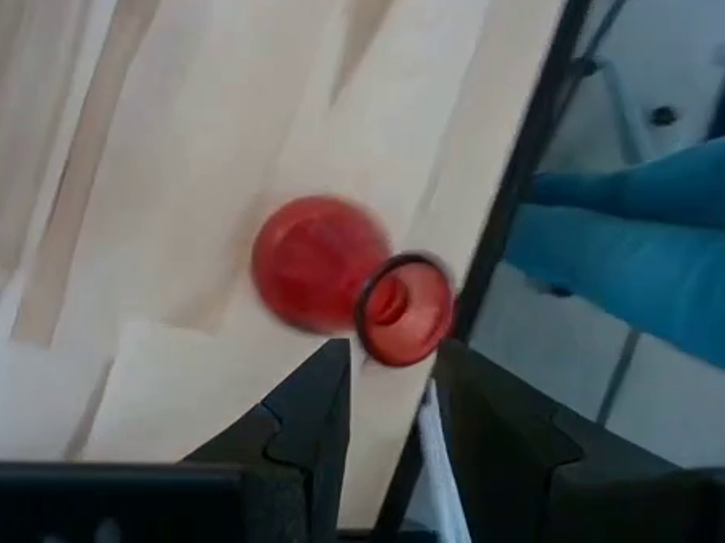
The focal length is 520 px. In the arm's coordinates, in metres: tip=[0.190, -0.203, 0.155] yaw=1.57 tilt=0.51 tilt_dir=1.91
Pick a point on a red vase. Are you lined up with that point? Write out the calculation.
Red vase: at (324, 269)
Spot straight below the gripper: (216, 256)
Error right in the image ≈ 0.037 m
Error up in the image ≈ -0.002 m
Image right, in the arm's axes = (cos(yaw), sin(yaw)) = (cos(1.57), sin(1.57)) = (0.001, 1.000)
Image up, in the arm's axes = (-sin(yaw), cos(yaw)) = (-1.000, 0.001)
Move = error right × image right + error up × image up = 0.037 × (0.001, 1.000) + (-0.002) × (-1.000, 0.001) = (0.002, 0.037) m
Goal = tip + move = (0.190, -0.203) + (0.002, 0.037) = (0.192, -0.166) m
Distance to move = √(0.002² + 0.037²) = 0.037 m
Lined up (within 0.02 m)? 0.037 ≥ 0.02, so no
